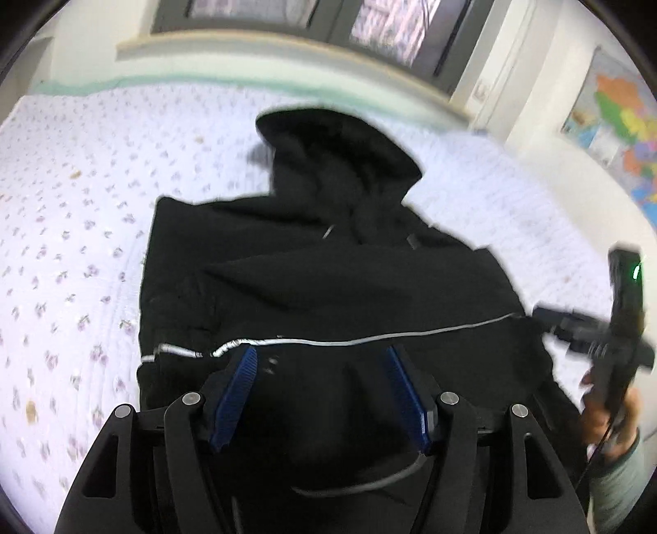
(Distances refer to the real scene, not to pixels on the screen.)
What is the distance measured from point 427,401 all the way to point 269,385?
9.4 cm

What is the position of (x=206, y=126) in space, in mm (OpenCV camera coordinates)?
(-210, -272, 353)

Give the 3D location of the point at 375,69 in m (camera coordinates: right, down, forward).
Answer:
(0.177, -0.732, 0.638)

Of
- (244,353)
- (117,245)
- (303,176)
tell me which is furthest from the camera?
(303,176)

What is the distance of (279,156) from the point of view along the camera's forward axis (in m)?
0.31

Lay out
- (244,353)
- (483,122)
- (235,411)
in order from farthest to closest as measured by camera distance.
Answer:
(483,122)
(244,353)
(235,411)

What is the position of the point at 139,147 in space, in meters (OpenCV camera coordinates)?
(-0.271, -0.194, 0.257)

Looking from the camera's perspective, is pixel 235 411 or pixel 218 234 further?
pixel 218 234

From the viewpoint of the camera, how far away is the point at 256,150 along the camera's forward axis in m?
0.36

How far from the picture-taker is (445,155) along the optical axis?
2.267 ft

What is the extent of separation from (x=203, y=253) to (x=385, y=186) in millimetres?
278

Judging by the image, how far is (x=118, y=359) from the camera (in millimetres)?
137

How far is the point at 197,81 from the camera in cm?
48.4

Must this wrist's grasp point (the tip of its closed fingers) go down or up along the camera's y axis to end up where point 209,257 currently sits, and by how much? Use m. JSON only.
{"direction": "up", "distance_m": 0.053}

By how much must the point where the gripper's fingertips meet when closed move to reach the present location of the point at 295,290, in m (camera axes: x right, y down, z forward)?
(-0.020, -0.028, 0.047)

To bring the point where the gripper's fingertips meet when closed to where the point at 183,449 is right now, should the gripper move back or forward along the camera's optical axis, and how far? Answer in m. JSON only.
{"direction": "back", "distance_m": 0.083}

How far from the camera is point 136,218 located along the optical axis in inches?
7.68

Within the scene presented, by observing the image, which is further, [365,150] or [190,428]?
[365,150]

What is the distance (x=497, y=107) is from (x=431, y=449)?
1233 mm

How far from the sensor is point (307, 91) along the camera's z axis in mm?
626

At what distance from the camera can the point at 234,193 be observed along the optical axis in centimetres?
27.4

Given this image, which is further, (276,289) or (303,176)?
(303,176)

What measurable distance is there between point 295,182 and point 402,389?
0.26 metres

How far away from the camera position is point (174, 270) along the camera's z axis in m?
0.16

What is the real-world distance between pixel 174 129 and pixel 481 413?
497mm

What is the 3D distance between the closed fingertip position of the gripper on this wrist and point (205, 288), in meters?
0.09

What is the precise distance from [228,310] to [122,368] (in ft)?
0.33
